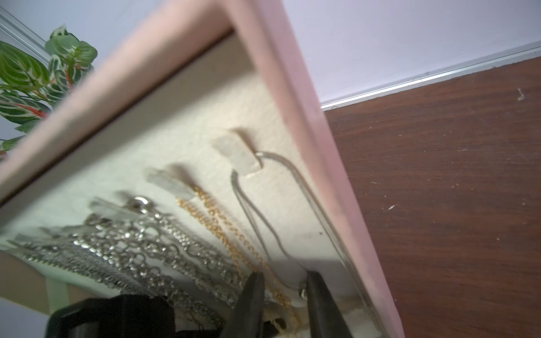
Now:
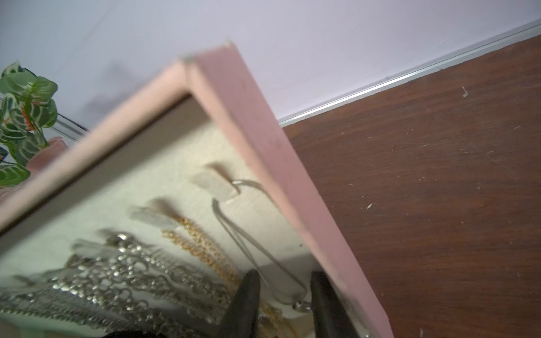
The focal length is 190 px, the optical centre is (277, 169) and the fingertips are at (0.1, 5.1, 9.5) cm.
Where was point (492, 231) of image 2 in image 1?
[534, 253]
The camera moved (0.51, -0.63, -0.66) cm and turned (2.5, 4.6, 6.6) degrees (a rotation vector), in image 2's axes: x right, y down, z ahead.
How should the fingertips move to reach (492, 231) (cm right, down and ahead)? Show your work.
Match in image 1: (534, 253)
Lens distortion: small
Without the rotation = (534, 253) rotated by (-2.5, -4.6, -6.6) degrees = (506, 227)
Shift in x = 506 - 492 = 14 px
Pixels from centre = 506 - 277 = 229 px
Depth = (focal length × move right - pixels from centre × move ahead) / shift = (190 × 0.51 - 229 × (-0.66)) / 14 = (96.9 - (-151.14)) / 14 = 248.04 / 14 = 17.7 cm
Right of the camera ≈ 20.2 cm
Down from the camera ≈ 5.4 cm
From the fingertips = (right, down, depth) - fingertips = (20.2, 5.4, 17.7) - (0.1, 5.1, 9.5) = (20.1, 0.3, 8.2) cm
If I closed now, would that point be between the fingertips? no
